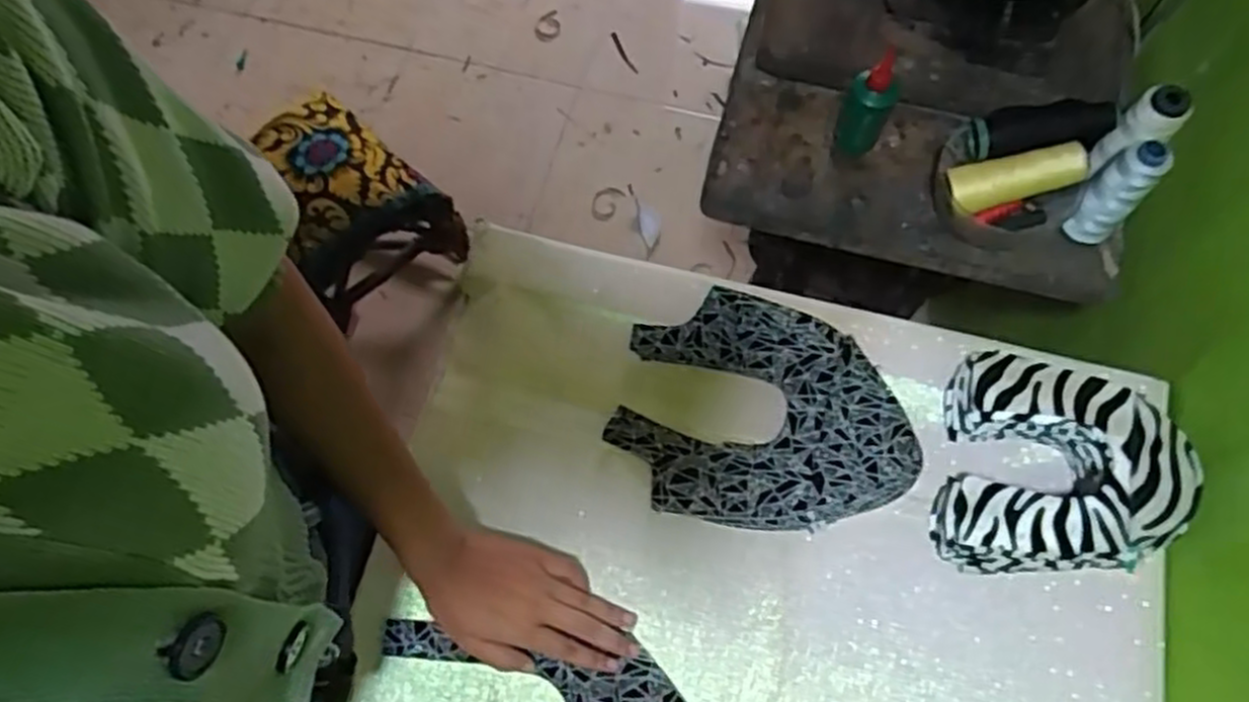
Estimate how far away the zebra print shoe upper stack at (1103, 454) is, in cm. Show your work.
Opposite edges: (936, 495), (1202, 494)
True span ≈ 20.7 cm
Span in the image = √((1202 - 936)² + (495 - 494)²) = 266 px
Focal length ≈ 790 px
Depth = focal length × true span / span in the image = 790 × 20.7 / 266 = 61.5 cm
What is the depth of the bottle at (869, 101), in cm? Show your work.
Opposite edges: (895, 48), (841, 153)
True span ≈ 11.2 cm
Span in the image = √((895 - 841)² + (153 - 48)²) = 118 px
Depth = focal length × true span / span in the image = 790 × 11.2 / 118 = 75.0 cm
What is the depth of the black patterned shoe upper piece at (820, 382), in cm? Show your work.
Opposite edges: (601, 436), (915, 436)
True span ≈ 26.0 cm
Span in the image = 915 - 601 = 314 px
Depth = focal length × true span / span in the image = 790 × 26.0 / 314 = 65.4 cm
